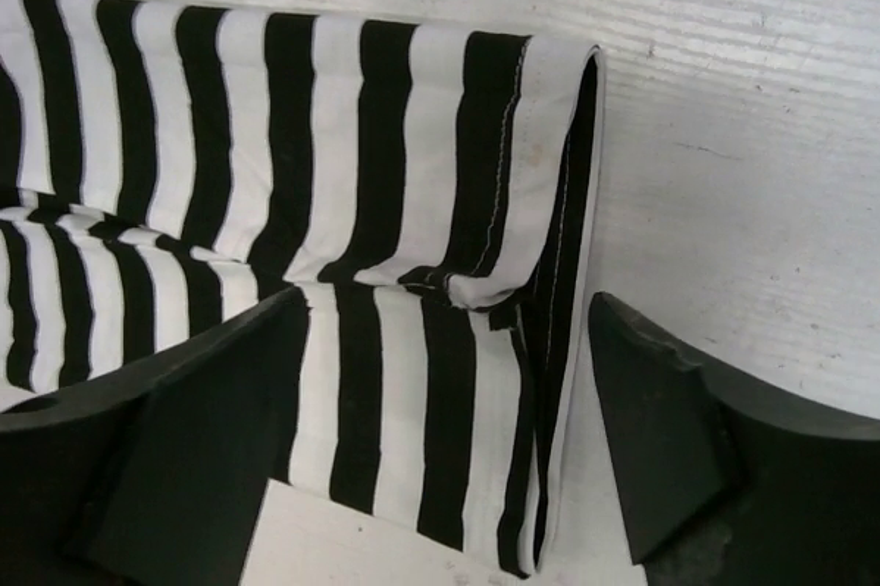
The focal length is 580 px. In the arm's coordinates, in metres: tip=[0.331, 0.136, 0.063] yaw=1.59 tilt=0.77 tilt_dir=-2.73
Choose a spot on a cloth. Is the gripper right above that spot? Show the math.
Cloth: pixel (203, 159)
Where the gripper would land: (502, 265)
Gap right in the image ~ -0.128 m
Gap up in the image ~ 0.032 m
Image right, in the arm's axes = (cos(yaw), sin(yaw)) = (cos(1.59), sin(1.59)) = (-0.019, 1.000)
Image up, in the arm's axes = (-sin(yaw), cos(yaw)) = (-1.000, -0.019)
Move = gap right * image right + gap up * image up = -0.128 * (-0.019, 1.000) + 0.032 * (-1.000, -0.019) = (-0.030, -0.129) m
Target = tip + move = (0.331, 0.136) + (-0.030, -0.129) = (0.301, 0.007) m
Distance to move = sqrt((-0.030)**2 + (-0.129)**2) = 0.132 m
Lined up (within 0.02 m)? 0.132 >= 0.02, so no
